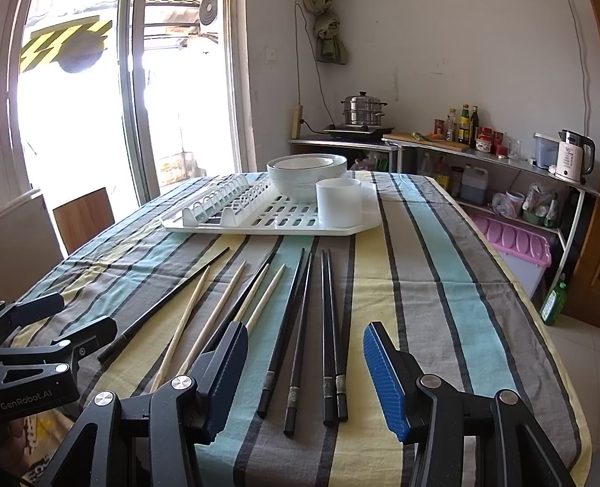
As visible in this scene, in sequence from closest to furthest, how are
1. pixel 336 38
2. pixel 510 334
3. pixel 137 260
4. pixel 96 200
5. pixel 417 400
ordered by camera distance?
pixel 417 400, pixel 510 334, pixel 137 260, pixel 96 200, pixel 336 38

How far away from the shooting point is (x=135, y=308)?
27.4 cm

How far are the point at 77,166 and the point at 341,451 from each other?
4.844 ft

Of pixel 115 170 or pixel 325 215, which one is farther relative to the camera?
pixel 115 170

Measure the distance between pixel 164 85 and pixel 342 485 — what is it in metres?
3.501

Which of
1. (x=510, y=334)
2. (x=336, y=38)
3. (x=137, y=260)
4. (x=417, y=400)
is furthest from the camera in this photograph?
(x=336, y=38)

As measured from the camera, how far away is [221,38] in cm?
131.8

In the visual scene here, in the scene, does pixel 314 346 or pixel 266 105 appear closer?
pixel 314 346

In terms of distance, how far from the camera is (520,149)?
1171mm

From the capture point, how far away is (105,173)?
1105 millimetres

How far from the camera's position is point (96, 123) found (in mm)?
983

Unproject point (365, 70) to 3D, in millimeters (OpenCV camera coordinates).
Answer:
(464, -1255, 1665)

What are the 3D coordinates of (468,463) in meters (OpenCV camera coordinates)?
(0.107, 0.137, 0.107)

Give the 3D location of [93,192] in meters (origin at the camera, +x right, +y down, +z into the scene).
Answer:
(-0.951, -0.251, 1.000)

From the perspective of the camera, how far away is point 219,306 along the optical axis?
27.1cm

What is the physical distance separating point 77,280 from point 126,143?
1.098 m

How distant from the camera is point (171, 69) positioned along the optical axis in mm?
2530

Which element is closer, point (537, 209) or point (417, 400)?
point (417, 400)

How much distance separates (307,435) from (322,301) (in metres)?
0.144

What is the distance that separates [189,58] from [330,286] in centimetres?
362.4

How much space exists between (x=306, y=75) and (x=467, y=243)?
174.7 cm

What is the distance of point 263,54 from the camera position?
4.552 feet

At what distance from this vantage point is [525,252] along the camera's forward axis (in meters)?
1.028
